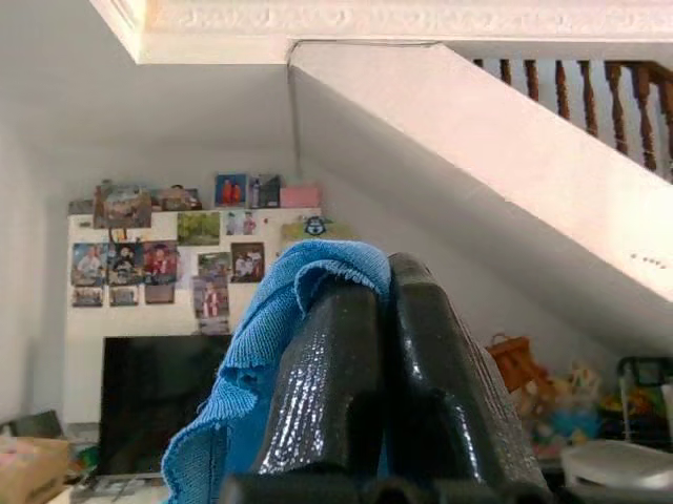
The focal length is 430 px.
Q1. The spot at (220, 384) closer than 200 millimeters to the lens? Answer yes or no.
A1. yes

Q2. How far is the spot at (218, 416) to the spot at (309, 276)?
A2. Estimated: 32 millimeters.

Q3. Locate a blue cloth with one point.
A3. (264, 356)

